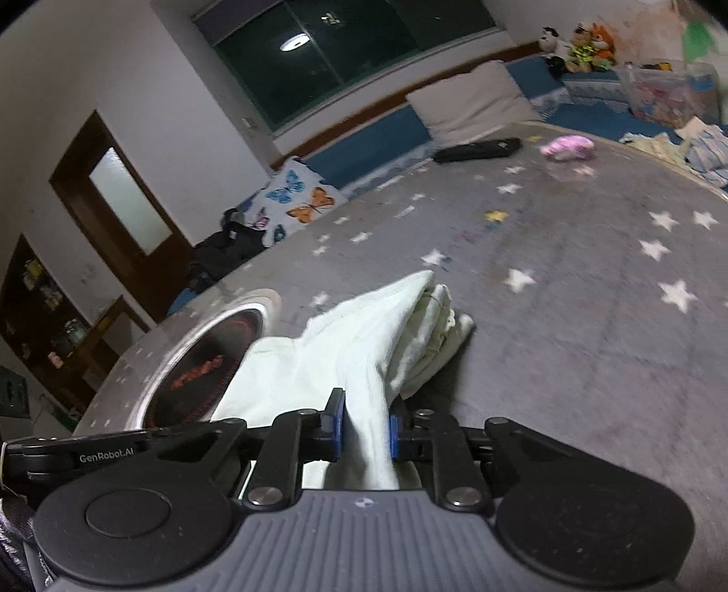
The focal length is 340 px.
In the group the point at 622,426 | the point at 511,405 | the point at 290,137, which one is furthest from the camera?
the point at 290,137

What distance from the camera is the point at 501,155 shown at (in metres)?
0.396

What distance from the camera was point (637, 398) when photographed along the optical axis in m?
0.109

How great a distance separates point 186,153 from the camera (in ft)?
5.962

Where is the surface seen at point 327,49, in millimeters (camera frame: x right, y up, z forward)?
(-276, 2057, 2022)

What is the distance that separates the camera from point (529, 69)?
1.364m

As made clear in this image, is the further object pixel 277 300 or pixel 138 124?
pixel 138 124

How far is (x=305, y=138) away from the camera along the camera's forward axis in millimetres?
2295

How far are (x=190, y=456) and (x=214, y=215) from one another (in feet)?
7.672

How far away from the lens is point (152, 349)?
628 millimetres

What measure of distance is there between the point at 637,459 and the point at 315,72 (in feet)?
9.379

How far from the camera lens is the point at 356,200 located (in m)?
0.584

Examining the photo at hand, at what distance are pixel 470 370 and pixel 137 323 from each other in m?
3.172

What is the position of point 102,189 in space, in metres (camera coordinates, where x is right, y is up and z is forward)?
(-2.264, 1.088, 2.135)

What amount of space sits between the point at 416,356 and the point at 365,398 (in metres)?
0.037

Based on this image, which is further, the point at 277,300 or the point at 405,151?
the point at 405,151

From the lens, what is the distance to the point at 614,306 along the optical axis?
0.492ft

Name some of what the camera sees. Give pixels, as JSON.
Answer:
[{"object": "clear plastic bin", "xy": [669, 96]}]
